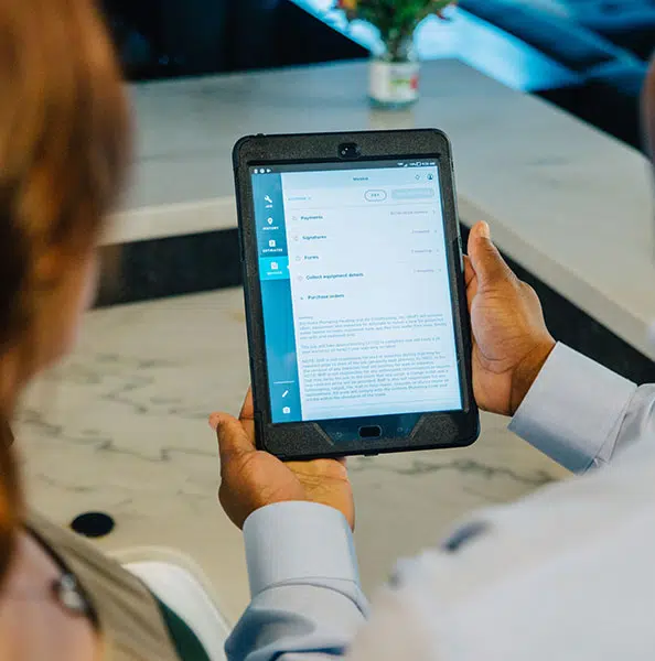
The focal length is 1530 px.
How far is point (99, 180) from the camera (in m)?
0.68
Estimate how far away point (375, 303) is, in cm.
105.0
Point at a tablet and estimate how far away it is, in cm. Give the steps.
Pixel: (355, 293)
Opposite edges: (335, 134), (373, 452)
Apparent size = √((373 - 335)² + (452 - 134)²) = 320 px
Real size ≈ 22.0 cm
Depth = focal length × real size / apparent size = 1530 × 22.0 / 320 = 105.2 cm
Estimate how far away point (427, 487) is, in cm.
119.2
